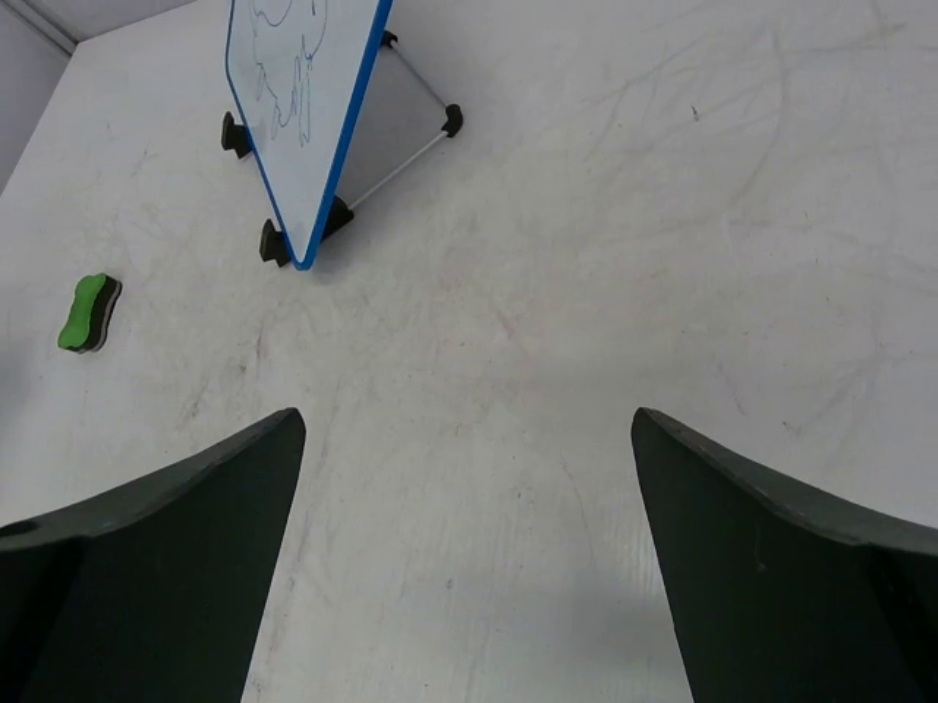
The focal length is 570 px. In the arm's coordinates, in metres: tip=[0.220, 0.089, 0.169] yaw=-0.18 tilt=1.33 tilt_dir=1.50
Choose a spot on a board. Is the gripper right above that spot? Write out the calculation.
Board: at (301, 57)
Going straight down, the gripper lands at: (595, 516)
Error right in the picture ≈ -0.146 m
Error up in the picture ≈ 0.287 m
Picture right, in the arm's axes = (cos(yaw), sin(yaw)) = (cos(-0.18), sin(-0.18)) = (0.984, -0.179)
Picture up, in the arm's axes = (-sin(yaw), cos(yaw)) = (0.179, 0.984)
Move = error right · picture right + error up · picture up = -0.146 · (0.984, -0.179) + 0.287 · (0.179, 0.984) = (-0.092, 0.309) m
Target = tip + move = (0.220, 0.089) + (-0.092, 0.309) = (0.128, 0.398) m
Distance to move = √((-0.092)² + 0.309²) = 0.322 m
Lined up (within 0.02 m)? 0.322 ≥ 0.02, so no
